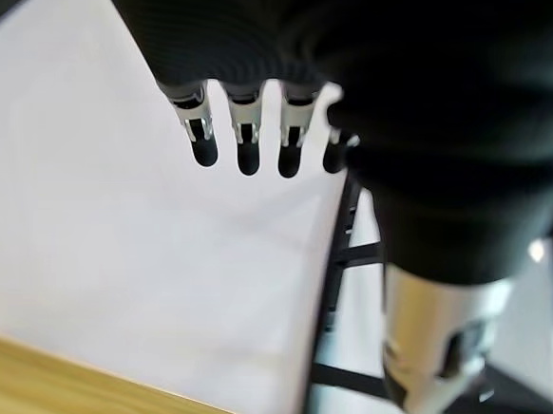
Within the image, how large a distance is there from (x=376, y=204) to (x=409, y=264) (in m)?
0.014

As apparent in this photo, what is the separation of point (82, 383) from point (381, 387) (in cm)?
30.1

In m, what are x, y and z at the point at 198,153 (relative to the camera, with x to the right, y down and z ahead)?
(-0.048, -0.032, 0.185)

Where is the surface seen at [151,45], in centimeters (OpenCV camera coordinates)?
(-3.1, -4.1, 7.9)

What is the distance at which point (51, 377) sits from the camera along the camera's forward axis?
218mm

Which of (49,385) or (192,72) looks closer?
(192,72)

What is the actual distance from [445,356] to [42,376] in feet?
0.903

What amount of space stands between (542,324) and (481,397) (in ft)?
0.451

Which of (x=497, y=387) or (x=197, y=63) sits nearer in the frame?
(x=197, y=63)

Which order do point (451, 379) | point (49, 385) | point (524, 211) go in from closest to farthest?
point (524, 211) < point (451, 379) < point (49, 385)

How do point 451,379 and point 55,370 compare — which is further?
point 55,370

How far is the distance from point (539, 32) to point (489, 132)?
0.014m

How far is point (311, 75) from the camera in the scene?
0.253ft

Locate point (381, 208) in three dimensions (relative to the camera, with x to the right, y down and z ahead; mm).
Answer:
(22, 0, 62)

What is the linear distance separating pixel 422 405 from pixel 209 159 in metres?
0.164

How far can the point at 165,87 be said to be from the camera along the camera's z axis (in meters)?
0.100

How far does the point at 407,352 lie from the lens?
7.2 centimetres

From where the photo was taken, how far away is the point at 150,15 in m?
0.069

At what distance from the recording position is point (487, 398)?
0.793 feet

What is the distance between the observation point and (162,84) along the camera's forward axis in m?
0.097

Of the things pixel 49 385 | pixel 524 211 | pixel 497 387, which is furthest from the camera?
pixel 497 387

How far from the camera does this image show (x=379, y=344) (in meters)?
0.468

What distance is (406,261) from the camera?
6.0cm
